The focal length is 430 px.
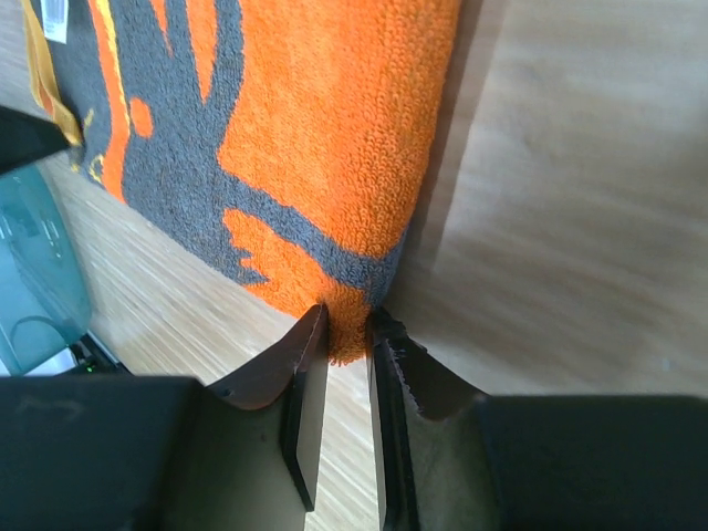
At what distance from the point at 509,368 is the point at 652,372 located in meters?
0.035

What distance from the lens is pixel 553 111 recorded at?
9.1cm

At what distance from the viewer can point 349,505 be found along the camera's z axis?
217 millimetres

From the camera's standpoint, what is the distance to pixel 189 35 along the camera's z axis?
5.63 inches

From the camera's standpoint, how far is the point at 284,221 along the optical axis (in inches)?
5.67

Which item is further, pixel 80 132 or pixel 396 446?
pixel 80 132

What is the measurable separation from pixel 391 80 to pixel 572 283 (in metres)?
0.064

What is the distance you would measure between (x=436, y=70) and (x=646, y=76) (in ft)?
0.136

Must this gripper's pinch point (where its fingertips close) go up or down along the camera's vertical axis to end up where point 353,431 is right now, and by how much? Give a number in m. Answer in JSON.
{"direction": "down", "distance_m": 0.055}

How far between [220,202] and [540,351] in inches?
4.78

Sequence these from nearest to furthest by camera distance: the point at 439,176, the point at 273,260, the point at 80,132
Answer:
the point at 439,176
the point at 273,260
the point at 80,132

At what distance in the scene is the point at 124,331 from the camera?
38.3 cm

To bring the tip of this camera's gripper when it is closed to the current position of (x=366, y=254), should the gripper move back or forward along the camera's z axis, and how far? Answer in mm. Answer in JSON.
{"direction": "back", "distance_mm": 24}

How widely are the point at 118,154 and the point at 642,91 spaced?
0.211 metres

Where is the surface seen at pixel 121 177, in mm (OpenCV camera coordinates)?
(-115, -43, 210)

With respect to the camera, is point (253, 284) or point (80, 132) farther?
point (80, 132)

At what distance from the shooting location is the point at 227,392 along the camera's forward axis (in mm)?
74

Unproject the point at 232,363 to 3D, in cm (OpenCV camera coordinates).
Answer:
(-7.1, 5.7, 24.9)

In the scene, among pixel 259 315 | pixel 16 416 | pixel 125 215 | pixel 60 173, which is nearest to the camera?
pixel 16 416

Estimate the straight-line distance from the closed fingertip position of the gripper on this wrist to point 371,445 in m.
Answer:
0.068

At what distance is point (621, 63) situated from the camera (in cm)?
8.1

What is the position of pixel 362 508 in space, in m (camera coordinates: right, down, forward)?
(0.003, 0.118, 0.208)

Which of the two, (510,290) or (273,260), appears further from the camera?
(273,260)

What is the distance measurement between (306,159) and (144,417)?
0.338 feet

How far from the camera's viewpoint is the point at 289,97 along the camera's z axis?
0.401 feet

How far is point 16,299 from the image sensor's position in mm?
348

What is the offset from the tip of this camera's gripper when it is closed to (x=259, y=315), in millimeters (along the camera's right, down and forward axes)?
(-43, 6, 58)
